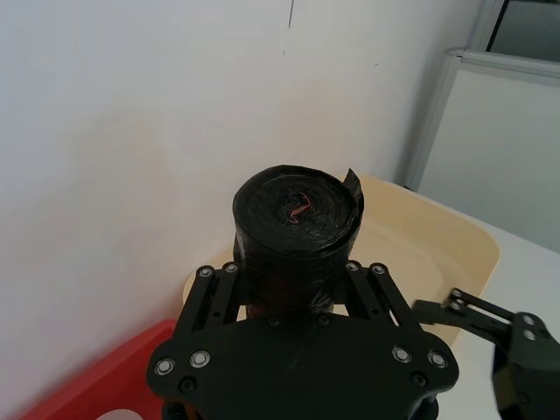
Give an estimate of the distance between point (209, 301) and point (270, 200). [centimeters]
5.1cm
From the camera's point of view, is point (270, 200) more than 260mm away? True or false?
false
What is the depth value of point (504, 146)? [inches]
34.2in
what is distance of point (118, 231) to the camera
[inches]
11.2in
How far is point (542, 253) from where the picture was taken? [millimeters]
576mm
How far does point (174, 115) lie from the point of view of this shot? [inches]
11.3in
